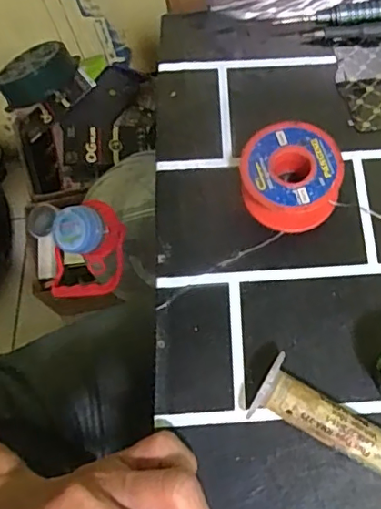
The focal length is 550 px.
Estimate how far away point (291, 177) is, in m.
0.29
